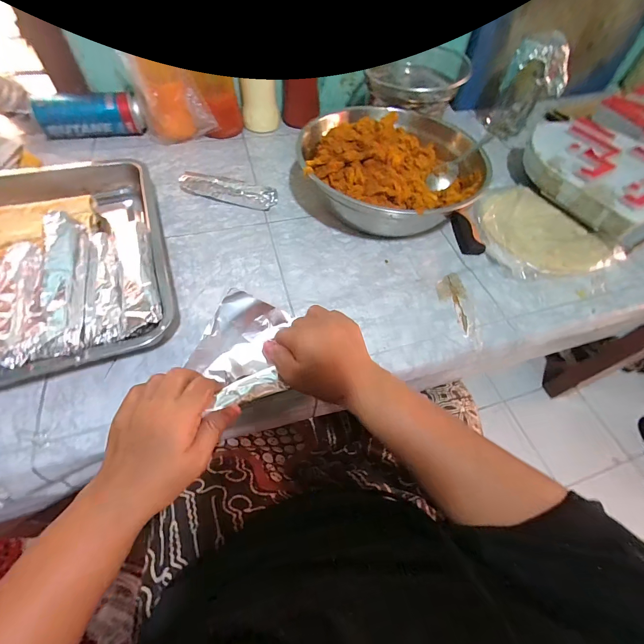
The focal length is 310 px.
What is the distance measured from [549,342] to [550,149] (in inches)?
13.95

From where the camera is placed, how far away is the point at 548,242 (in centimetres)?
48.4

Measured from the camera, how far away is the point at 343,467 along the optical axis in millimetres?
462

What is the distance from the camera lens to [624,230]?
0.464 meters

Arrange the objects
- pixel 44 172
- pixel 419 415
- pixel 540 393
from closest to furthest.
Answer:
pixel 419 415
pixel 44 172
pixel 540 393

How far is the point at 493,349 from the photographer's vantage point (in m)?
0.401

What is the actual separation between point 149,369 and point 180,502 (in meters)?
0.197

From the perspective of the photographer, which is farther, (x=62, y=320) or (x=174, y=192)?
(x=174, y=192)

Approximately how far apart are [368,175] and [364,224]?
0.071m

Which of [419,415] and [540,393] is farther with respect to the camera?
[540,393]

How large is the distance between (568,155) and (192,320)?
64.8cm

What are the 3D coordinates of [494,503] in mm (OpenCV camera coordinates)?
(141, 148, 257)

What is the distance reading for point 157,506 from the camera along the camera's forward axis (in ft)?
0.802

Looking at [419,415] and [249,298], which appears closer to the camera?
[419,415]

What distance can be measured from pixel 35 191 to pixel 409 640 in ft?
2.494

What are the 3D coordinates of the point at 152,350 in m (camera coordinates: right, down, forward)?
(-0.194, 0.032, 0.360)

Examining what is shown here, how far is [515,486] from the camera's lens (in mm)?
258

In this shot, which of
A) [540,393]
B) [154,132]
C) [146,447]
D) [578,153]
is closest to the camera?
[146,447]

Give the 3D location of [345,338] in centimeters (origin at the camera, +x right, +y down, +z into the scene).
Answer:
(2.2, 1.6, 29.8)

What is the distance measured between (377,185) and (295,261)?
157 millimetres

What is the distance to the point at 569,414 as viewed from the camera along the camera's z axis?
114.8 centimetres

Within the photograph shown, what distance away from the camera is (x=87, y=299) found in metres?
0.332

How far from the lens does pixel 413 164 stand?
0.492m
